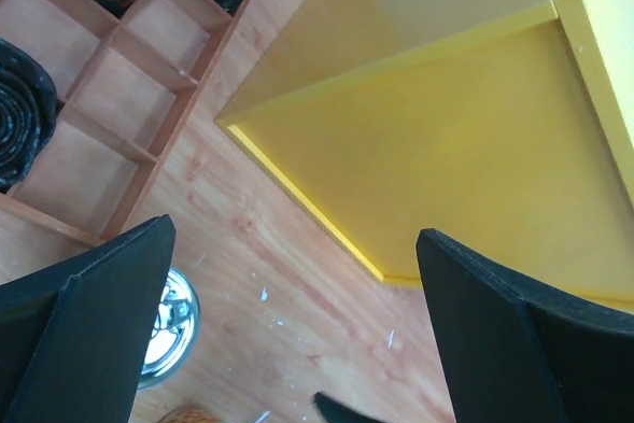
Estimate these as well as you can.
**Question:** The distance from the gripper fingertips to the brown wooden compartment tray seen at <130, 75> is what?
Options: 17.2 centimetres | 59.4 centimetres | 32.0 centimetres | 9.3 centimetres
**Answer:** 32.0 centimetres

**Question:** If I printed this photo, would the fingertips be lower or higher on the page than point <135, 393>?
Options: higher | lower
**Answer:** higher

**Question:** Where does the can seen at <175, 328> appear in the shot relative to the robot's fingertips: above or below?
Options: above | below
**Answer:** below

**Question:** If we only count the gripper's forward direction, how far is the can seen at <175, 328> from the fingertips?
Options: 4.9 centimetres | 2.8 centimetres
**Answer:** 2.8 centimetres

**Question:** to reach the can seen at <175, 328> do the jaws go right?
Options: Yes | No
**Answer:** No

